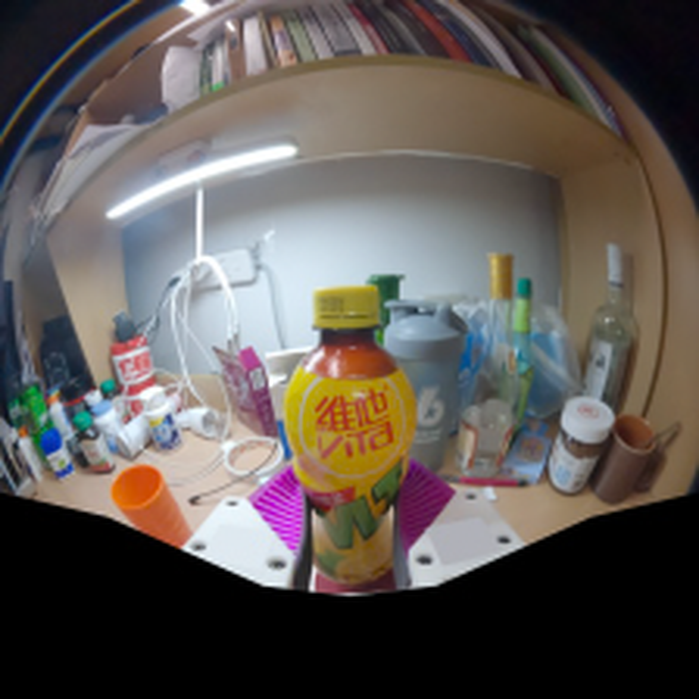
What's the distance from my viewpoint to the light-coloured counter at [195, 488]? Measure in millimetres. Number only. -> 305
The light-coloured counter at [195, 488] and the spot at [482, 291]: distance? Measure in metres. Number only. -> 0.635
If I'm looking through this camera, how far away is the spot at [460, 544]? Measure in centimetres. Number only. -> 6.1
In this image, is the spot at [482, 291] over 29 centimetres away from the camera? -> Yes.
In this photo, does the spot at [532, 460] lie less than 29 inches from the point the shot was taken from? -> Yes.
